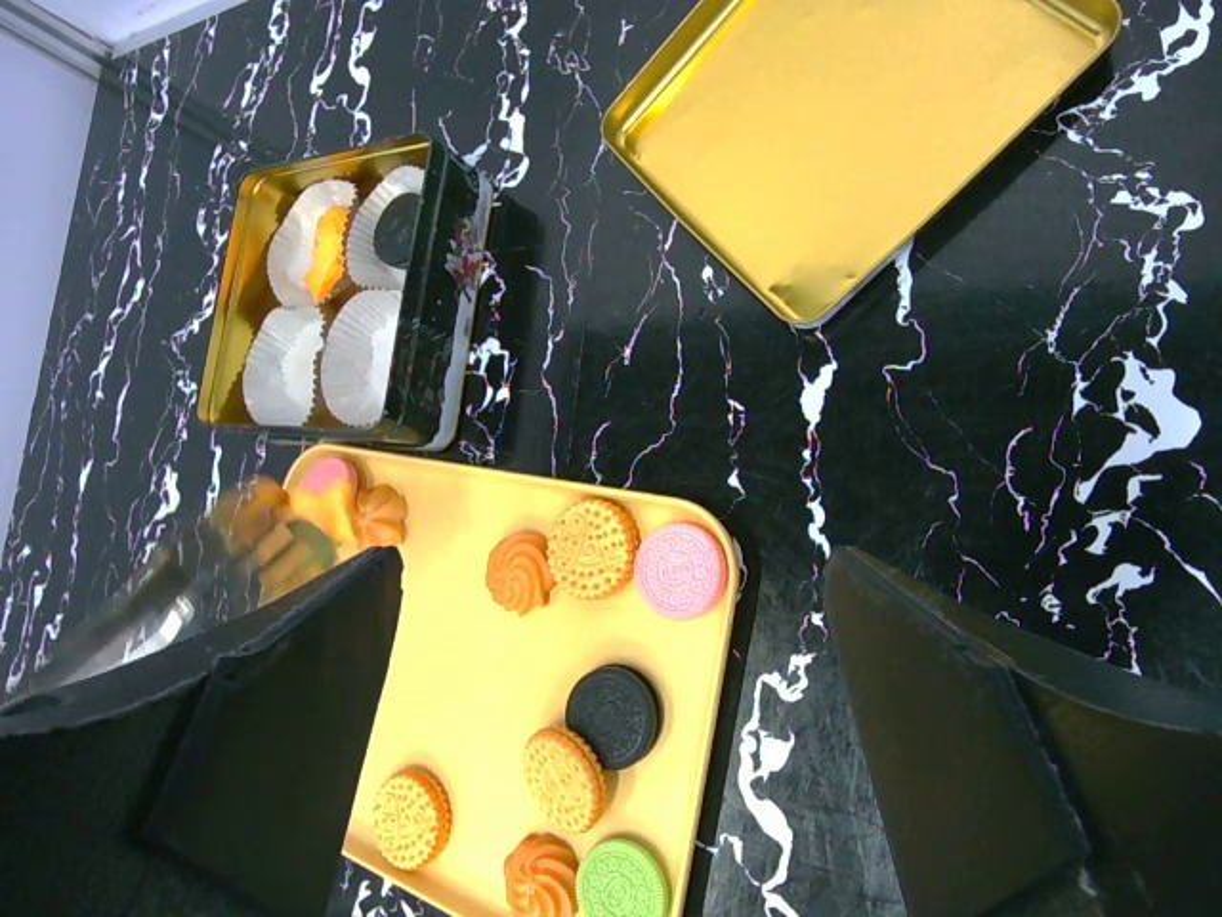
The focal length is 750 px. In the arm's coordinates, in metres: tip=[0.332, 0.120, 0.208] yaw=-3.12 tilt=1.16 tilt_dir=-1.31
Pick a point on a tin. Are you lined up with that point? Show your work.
Tin: at (451, 287)
Spot straight below the gripper: (836, 604)
Gap right in the picture ~ -0.191 m
Gap up in the picture ~ 0.178 m
Picture right, in the arm's axes = (cos(yaw), sin(yaw)) = (cos(-3.12), sin(-3.12)) = (-1.000, -0.022)
Picture up, in the arm's axes = (-sin(yaw), cos(yaw)) = (0.022, -1.000)
Move = gap right * picture right + gap up * picture up = -0.191 * (-1.000, -0.022) + 0.178 * (0.022, -1.000) = (0.195, -0.174) m
Target = tip + move = (0.332, 0.120) + (0.195, -0.174) = (0.527, -0.054) m
Length of the move = sqrt(0.195**2 + (-0.174)**2) = 0.261 m
Lined up (within 0.02 m)? 0.261 >= 0.02, so no
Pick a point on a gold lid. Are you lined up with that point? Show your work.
Gold lid: at (860, 134)
Spot straight below the gripper: (836, 604)
Gap right in the picture ~ 0.029 m
Gap up in the picture ~ 0.211 m
Picture right, in the arm's axes = (cos(yaw), sin(yaw)) = (cos(-3.12), sin(-3.12)) = (-1.000, -0.022)
Picture up, in the arm's axes = (-sin(yaw), cos(yaw)) = (0.022, -1.000)
Move = gap right * picture right + gap up * picture up = 0.029 * (-1.000, -0.022) + 0.211 * (0.022, -1.000) = (-0.024, -0.212) m
Target = tip + move = (0.332, 0.120) + (-0.024, -0.212) = (0.308, -0.092) m
Length of the move = sqrt((-0.024)**2 + (-0.212)**2) = 0.213 m
Lined up (within 0.02 m)? 0.213 >= 0.02, so no
